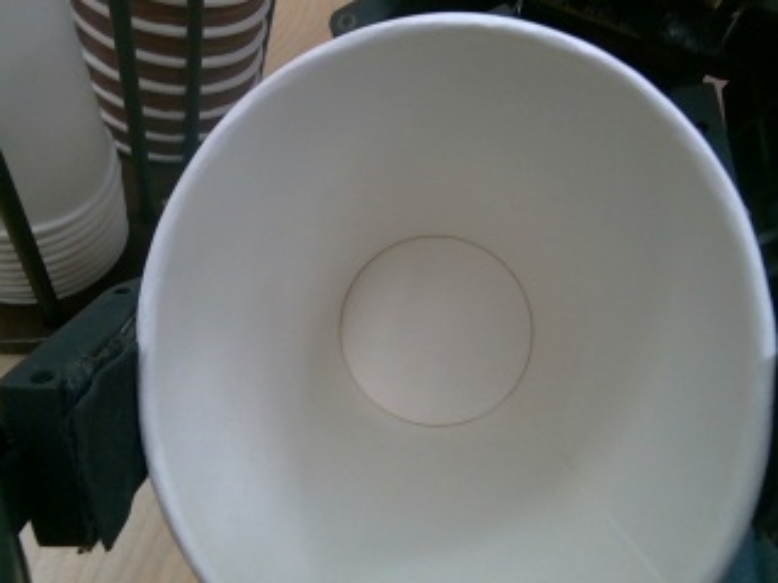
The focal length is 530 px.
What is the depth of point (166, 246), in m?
0.076
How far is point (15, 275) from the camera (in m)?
0.194
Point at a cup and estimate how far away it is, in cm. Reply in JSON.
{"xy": [436, 329], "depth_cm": 12.7}
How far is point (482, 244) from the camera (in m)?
0.121
